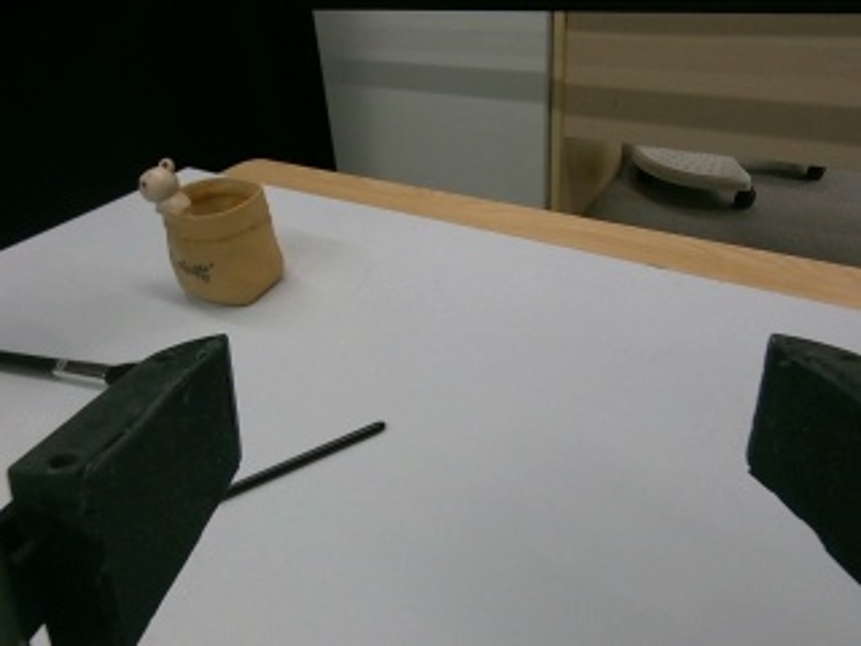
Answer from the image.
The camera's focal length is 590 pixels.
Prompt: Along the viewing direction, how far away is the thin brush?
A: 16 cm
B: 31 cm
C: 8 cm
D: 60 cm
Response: B

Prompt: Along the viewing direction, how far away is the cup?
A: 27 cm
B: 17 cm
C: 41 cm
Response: C

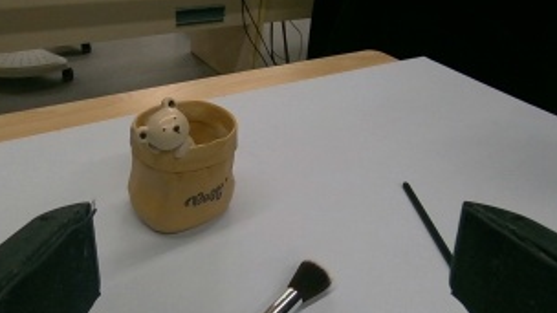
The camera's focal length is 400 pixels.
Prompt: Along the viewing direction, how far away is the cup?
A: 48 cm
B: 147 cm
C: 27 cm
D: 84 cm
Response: C

